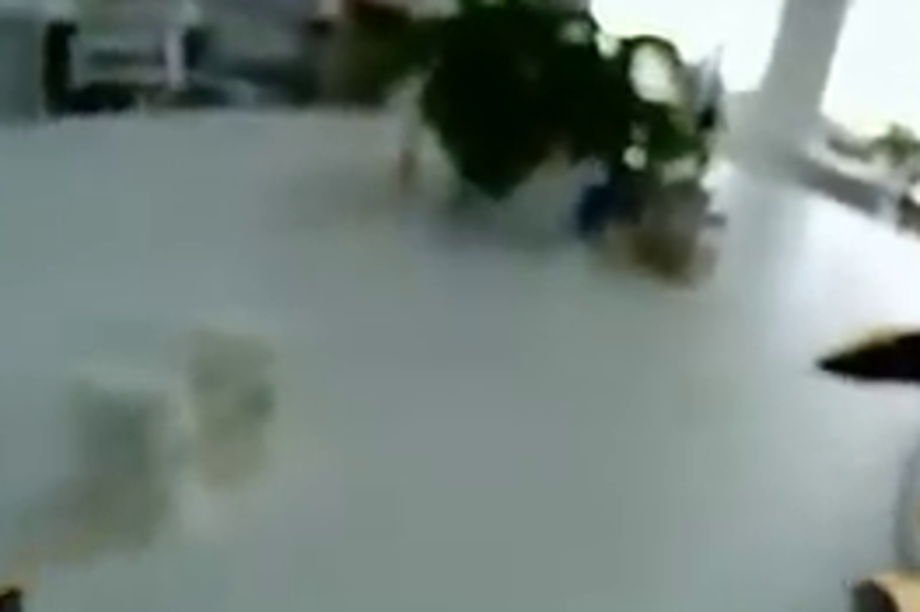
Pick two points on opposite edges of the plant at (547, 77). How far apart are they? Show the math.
Physical size ≈ 31.0 cm
Edges: (420, 92), (681, 62)
Apparent size = √((681 - 420)² + (92 - 62)²) = 263 px
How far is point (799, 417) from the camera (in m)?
0.576
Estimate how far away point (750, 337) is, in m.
0.725
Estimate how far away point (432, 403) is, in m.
0.495
